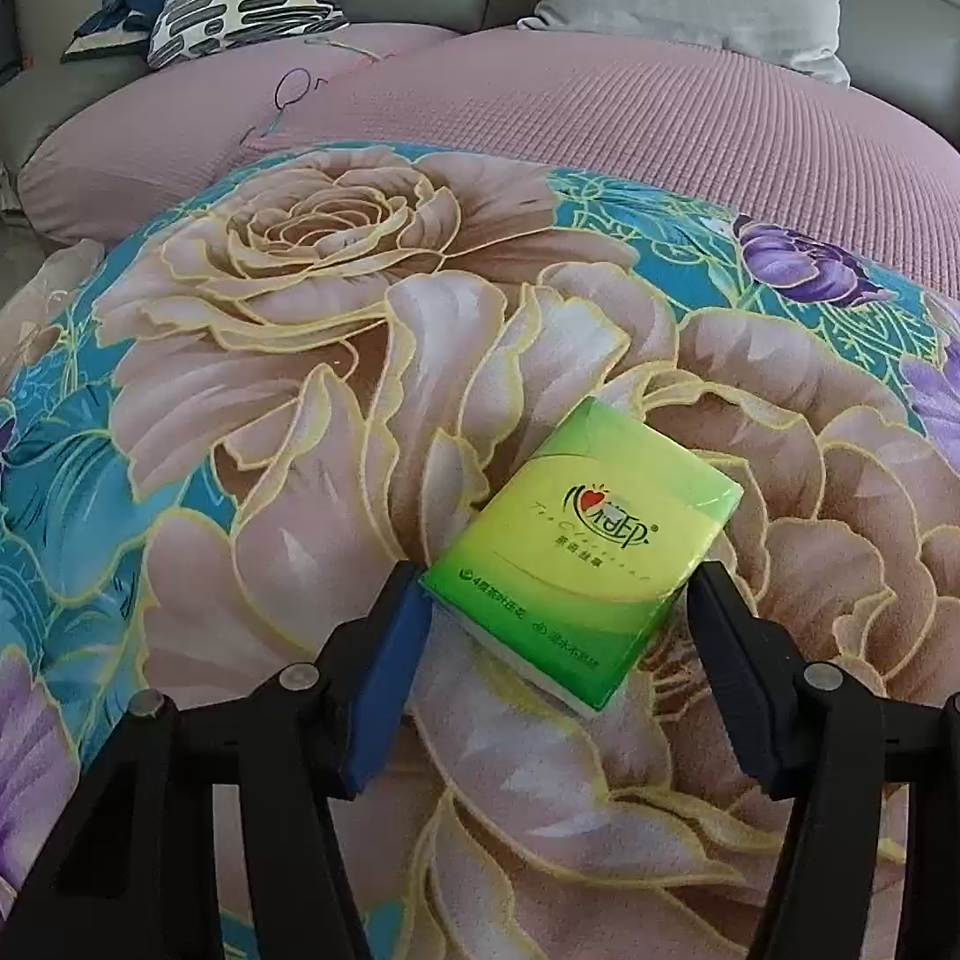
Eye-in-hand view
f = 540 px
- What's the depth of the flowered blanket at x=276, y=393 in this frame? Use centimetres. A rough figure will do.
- Looks like 15 cm.
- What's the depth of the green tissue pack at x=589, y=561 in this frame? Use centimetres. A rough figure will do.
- Looks like 11 cm.
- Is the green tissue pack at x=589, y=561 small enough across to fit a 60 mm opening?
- Yes.
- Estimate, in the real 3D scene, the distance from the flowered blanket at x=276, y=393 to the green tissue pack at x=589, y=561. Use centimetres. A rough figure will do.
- Around 11 cm, point to point.
